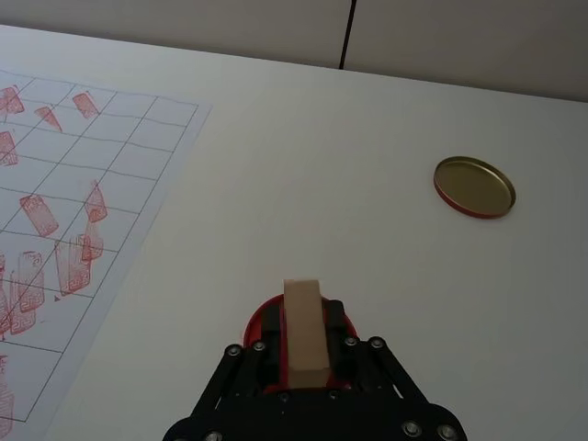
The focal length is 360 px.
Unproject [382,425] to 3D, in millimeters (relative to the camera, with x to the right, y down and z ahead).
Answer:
(25, 56, 98)

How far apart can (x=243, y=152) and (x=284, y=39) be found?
0.157m

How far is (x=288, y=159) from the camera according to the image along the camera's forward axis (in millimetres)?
301

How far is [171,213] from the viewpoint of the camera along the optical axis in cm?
25.7

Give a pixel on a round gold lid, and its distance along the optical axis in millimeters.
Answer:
(475, 186), 302 millimeters

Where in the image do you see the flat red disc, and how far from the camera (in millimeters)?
[252, 322], 211 millimeters

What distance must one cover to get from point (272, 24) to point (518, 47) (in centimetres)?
25.0

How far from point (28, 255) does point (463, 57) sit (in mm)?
423

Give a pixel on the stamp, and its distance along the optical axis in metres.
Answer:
(301, 303), 0.170 metres

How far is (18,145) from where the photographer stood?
278mm

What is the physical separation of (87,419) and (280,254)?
0.455 feet

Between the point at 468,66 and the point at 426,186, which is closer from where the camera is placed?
the point at 426,186

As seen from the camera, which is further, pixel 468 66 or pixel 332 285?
pixel 468 66

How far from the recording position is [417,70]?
0.391 meters

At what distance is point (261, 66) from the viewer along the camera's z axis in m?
0.374

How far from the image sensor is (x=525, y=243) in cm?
27.6

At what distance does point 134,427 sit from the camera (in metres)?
0.176

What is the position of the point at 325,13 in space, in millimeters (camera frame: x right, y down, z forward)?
(34, -204, 353)

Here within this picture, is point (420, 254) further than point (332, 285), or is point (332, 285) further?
point (420, 254)

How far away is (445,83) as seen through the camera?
399 millimetres
